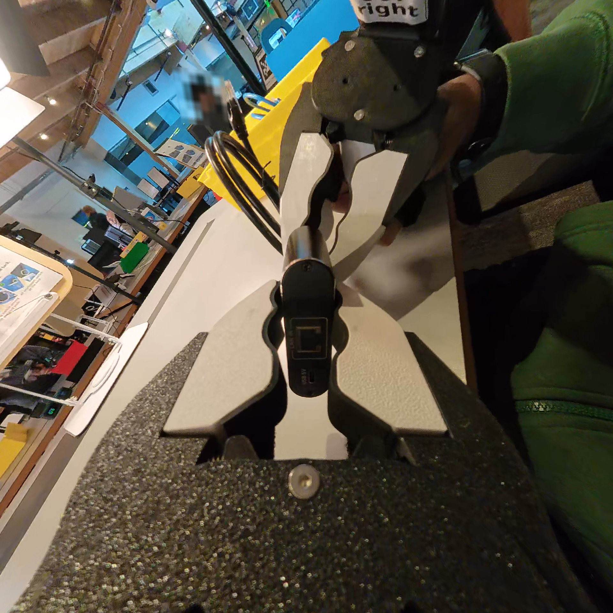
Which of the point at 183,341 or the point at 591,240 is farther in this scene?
the point at 183,341

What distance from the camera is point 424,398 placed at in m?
0.070

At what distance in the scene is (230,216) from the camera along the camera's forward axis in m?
0.620

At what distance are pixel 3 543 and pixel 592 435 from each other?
2.402ft

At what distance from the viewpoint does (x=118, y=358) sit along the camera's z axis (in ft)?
1.763

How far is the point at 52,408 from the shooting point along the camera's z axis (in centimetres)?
132.6

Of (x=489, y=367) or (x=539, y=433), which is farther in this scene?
(x=489, y=367)

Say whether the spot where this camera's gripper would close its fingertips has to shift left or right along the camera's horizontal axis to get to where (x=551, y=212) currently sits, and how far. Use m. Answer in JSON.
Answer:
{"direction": "right", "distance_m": 0.910}

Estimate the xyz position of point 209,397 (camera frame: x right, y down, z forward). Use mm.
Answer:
(-26, 25, 70)

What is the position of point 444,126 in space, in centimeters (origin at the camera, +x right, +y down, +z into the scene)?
(9.3, -12.2, 17.3)

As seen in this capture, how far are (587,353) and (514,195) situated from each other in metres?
0.195

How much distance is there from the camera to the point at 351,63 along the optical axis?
14.9 cm

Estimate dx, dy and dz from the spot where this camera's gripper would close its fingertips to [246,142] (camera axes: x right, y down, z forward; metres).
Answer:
(-0.046, -0.116, 0.055)

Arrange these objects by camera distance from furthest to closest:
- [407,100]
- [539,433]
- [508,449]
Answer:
[539,433] > [407,100] > [508,449]

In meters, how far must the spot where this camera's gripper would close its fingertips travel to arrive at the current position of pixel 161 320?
0.475

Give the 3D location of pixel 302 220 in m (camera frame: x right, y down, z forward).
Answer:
(-0.002, -0.053, 0.159)

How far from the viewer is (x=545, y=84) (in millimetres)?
178

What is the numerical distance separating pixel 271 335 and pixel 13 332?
633 millimetres

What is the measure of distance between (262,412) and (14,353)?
26.33 inches

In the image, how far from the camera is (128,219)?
2.539 feet

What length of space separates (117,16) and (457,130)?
773.2 cm

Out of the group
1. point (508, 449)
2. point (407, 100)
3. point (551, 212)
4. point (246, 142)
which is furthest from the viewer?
point (551, 212)

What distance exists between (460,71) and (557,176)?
0.172 meters

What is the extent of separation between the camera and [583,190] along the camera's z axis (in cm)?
92.2

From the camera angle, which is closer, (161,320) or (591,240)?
(591,240)

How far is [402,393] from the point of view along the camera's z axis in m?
0.071

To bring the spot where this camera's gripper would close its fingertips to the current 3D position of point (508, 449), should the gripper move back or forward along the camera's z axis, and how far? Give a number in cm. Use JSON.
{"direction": "back", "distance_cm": 8.5}
